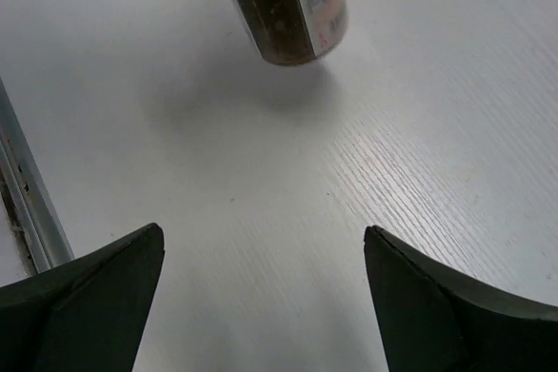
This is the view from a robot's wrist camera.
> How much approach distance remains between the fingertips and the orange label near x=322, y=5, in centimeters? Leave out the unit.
13.1
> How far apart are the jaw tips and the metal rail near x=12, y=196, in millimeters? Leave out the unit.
281
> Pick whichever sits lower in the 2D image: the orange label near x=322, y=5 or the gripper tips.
the gripper tips
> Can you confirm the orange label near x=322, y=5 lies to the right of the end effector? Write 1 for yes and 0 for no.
1
